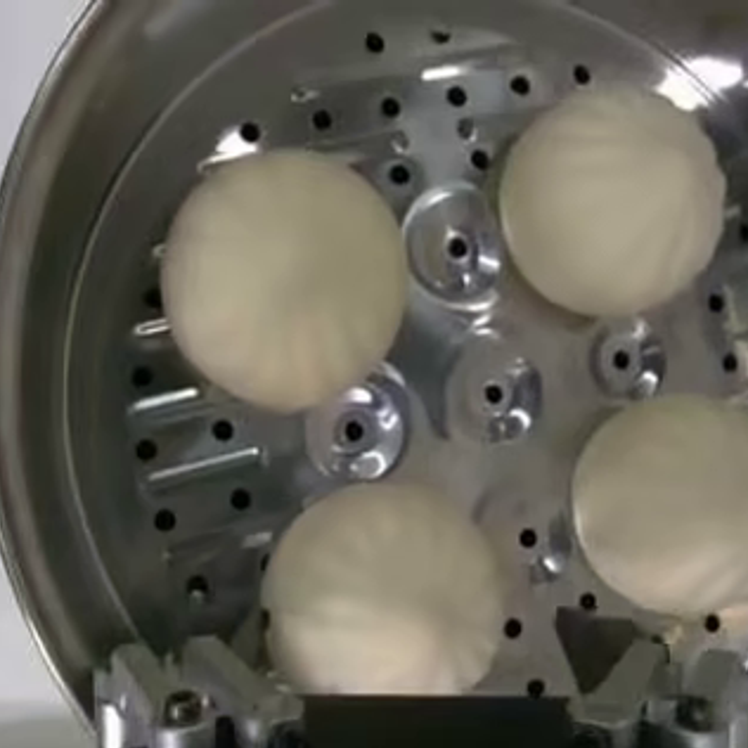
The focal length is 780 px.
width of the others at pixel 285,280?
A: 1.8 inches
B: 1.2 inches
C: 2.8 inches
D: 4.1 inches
C
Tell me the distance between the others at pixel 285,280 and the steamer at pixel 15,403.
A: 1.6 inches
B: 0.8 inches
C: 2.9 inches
C
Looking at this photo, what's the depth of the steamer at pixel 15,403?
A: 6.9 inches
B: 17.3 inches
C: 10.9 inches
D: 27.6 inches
A
